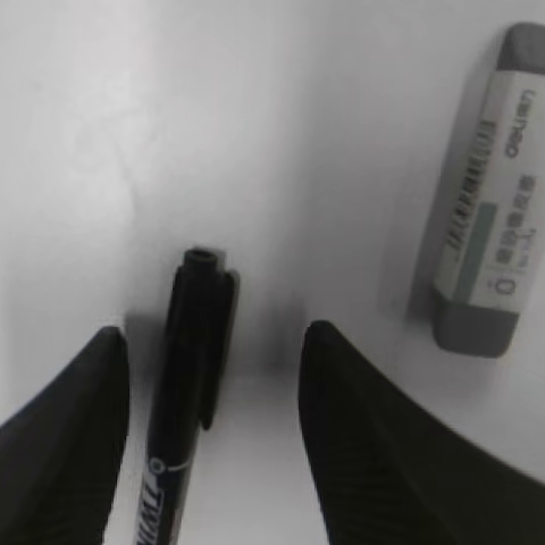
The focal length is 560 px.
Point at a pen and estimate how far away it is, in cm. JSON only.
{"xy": [198, 329], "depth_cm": 11.6}
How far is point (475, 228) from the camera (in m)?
0.108
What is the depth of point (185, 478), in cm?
13.1
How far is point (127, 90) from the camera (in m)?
0.111
